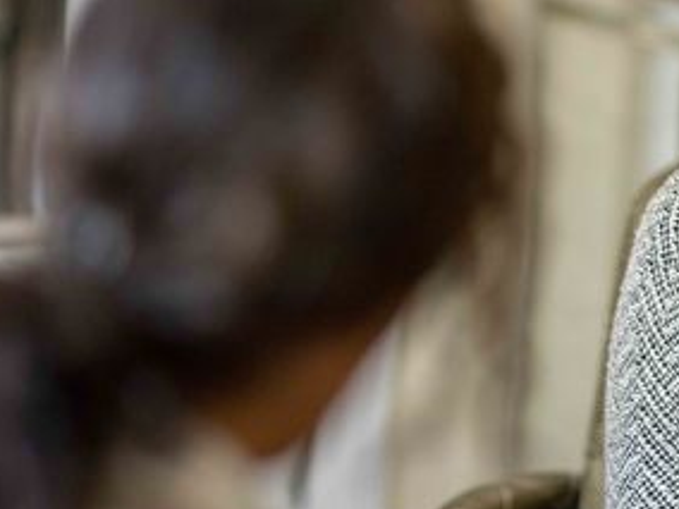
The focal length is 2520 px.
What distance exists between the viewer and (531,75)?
370 cm

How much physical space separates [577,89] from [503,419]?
1.67 ft

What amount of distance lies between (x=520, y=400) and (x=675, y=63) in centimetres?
70

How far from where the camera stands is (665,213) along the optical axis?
80.6 inches

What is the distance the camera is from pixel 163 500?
1.04m

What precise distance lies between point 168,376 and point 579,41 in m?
2.57

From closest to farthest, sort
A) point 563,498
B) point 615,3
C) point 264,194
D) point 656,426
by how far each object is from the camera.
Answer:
point 264,194
point 656,426
point 563,498
point 615,3

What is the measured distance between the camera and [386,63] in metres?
1.04

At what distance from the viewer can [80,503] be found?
3.37ft

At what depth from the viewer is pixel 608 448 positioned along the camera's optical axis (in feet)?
6.77

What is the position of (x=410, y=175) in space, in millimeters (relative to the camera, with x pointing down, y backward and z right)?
(-33, -1043, 29)

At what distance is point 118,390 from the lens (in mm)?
1042

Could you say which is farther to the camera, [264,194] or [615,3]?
[615,3]

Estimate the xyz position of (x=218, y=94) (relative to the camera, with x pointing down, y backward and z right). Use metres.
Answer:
(-0.06, -1.01, -0.05)

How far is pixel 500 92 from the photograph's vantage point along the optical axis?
108 centimetres

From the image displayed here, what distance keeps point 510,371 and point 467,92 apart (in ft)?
8.78

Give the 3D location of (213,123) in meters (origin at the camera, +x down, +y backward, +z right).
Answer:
(-0.05, -1.01, -0.05)

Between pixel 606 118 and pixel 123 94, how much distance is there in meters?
2.51

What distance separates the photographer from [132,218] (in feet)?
3.36

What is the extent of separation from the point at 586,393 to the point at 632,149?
1.16ft

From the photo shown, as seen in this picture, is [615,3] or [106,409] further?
[615,3]

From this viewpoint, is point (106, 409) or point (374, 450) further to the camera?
point (374, 450)

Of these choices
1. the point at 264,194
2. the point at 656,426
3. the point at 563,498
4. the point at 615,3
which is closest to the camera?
the point at 264,194
